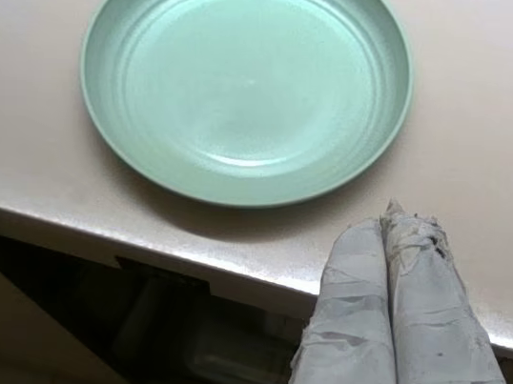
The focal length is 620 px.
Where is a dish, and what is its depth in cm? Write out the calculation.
Position in the image: (247, 70)
Edges: (80, 74), (412, 74)
Size in the image = 412 − 80 = 332 px
Actual size ≈ 20.2 cm
Distance = focal length × actual size / size in the image = 620 × 20.2 / 332 = 37.7 cm
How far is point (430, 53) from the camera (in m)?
0.433
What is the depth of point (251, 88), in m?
0.406
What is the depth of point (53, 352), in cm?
87.7
